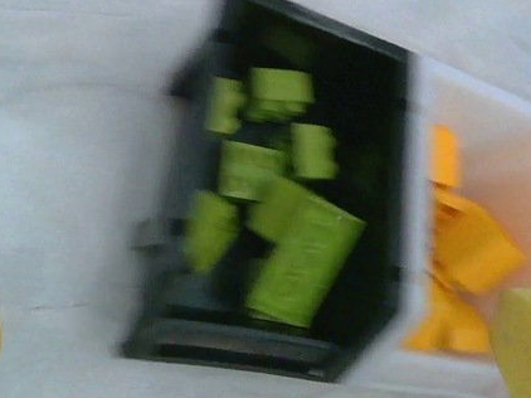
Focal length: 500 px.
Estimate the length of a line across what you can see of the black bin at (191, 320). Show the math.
Real size: about 18.3 cm
Edge pixels: (255, 370), (301, 7)
Size in pixels = sqrt((301 - 255)^2 + (370 - 7)^2) = 366 px
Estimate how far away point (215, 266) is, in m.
0.28
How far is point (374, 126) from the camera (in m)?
0.28
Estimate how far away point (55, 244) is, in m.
0.25
